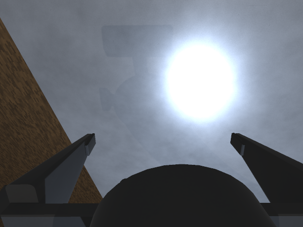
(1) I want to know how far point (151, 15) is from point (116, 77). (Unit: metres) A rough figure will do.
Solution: roughly 0.09 meters
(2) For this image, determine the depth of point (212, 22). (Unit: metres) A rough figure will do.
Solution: roughly 0.21 meters
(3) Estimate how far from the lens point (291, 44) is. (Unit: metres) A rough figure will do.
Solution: roughly 0.22 meters
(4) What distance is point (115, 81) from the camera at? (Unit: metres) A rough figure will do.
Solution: roughly 0.28 meters
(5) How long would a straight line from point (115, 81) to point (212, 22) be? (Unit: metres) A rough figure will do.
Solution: roughly 0.14 meters
